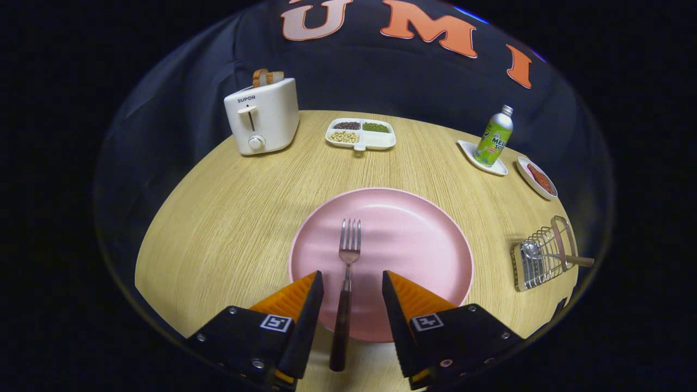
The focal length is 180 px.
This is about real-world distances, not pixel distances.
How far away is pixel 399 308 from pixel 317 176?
9.99 inches

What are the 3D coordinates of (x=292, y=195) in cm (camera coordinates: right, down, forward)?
(-9.1, -1.3, 25.6)

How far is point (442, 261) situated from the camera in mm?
183

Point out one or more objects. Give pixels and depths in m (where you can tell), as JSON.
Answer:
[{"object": "small bowl", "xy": [536, 177]}, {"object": "green bottle", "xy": [495, 138], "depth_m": 0.278}, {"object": "small white dish", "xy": [468, 149], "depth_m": 0.385}, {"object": "wire cutlery holder", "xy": [542, 255]}, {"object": "wooden table", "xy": [228, 218], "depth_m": 0.221}, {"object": "fork", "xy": [346, 272], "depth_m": 0.173}]

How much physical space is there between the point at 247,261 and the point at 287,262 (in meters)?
0.05

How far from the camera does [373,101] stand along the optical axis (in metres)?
0.55

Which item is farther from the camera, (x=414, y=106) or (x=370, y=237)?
(x=414, y=106)

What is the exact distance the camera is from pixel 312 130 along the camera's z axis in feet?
1.36

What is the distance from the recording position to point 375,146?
33.7cm

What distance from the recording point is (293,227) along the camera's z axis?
0.22 m

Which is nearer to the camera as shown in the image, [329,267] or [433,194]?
[329,267]

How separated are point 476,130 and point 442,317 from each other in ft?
2.54

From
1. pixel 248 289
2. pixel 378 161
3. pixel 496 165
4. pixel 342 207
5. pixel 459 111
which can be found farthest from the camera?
pixel 459 111

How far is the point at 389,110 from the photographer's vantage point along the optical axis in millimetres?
570

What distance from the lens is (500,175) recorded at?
1.075 ft

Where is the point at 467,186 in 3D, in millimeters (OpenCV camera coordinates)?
(221, -37, 292)

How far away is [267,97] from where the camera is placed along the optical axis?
0.23 metres

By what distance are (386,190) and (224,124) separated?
0.88 metres
